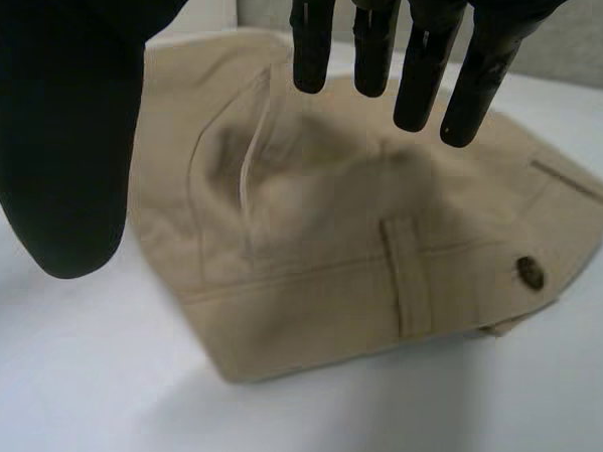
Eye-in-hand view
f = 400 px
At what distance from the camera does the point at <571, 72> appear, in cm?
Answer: Approximately 62.2 cm
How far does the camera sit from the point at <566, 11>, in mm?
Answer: Approximately 593 mm
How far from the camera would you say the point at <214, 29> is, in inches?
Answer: Approximately 35.9 in
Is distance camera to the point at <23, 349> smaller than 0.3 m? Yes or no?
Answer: Yes
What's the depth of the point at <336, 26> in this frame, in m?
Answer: Approximately 0.822 m
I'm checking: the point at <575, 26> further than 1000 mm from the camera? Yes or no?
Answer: No
